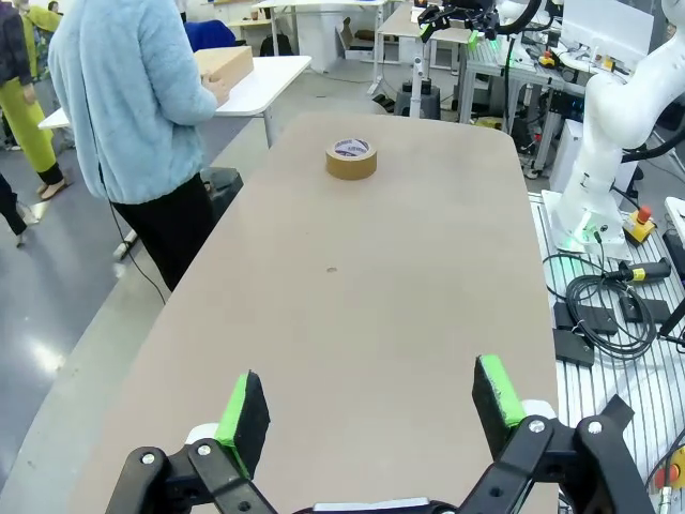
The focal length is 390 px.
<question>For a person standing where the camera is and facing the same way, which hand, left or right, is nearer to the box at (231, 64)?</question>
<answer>left</answer>
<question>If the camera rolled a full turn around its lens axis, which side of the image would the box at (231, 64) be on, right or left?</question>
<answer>left</answer>
